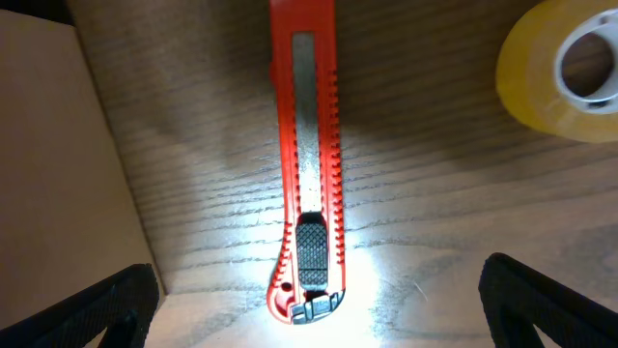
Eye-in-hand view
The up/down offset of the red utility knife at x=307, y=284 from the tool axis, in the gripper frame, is 1.4 in down.
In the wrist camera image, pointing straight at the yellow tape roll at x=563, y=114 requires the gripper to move up.
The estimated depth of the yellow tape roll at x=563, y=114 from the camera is 4.3 in.
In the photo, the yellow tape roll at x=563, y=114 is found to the right of the gripper.
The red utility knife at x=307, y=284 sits 2.1 in from the gripper's fingertips.
